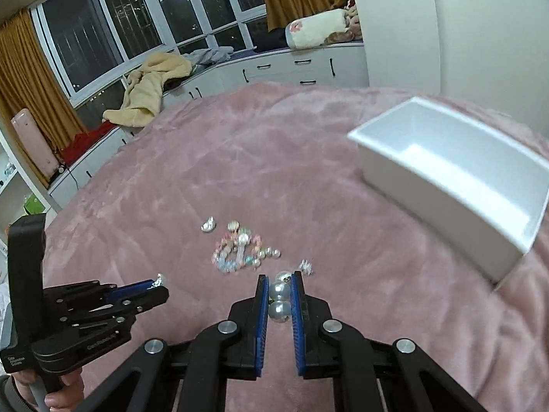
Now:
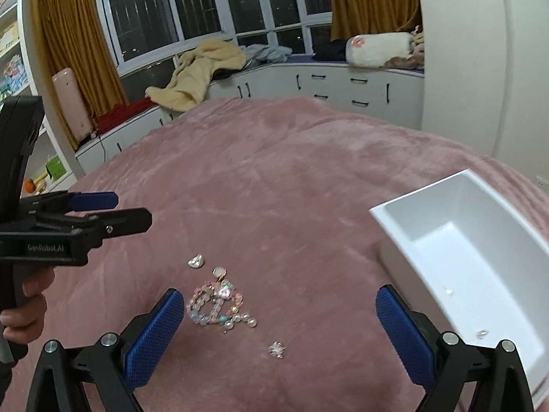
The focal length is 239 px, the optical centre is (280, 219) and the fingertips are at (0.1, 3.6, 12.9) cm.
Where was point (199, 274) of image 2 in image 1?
[215, 233]
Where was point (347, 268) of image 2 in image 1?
[342, 191]
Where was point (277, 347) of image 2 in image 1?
[306, 265]
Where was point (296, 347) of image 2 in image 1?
[322, 260]
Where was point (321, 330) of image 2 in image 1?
[338, 240]
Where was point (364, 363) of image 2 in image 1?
[383, 253]
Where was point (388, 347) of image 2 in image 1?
[398, 236]
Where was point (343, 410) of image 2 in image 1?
[384, 294]
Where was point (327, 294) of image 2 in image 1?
[332, 213]
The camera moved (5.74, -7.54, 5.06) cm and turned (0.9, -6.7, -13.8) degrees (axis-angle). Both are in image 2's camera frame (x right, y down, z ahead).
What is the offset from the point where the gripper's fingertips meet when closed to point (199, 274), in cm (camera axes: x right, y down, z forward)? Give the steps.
In image 1: (215, 233)
Lens distortion: too large to triangulate
Depth ≈ 34.5 cm
Right of the camera ≈ -12.4 cm
Down from the camera ≈ 8.4 cm
Offset = (right, down, depth) - fingertips = (-12.4, 8.4, 34.5) - (0.1, 3.6, 12.9) = (-12.5, 4.8, 21.6) cm
Between the fingers? no
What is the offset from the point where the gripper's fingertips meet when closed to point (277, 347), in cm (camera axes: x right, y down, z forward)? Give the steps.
In image 1: (306, 265)
Lens distortion: too large to triangulate
Depth ≈ 25.1 cm
Right of the camera ≈ -0.3 cm
Down from the camera ≈ 15.1 cm
Offset = (right, down, depth) - fingertips = (-0.3, 15.1, 25.1) - (0.1, 3.6, 12.9) = (-0.4, 11.5, 12.2) cm
Between the fingers? no
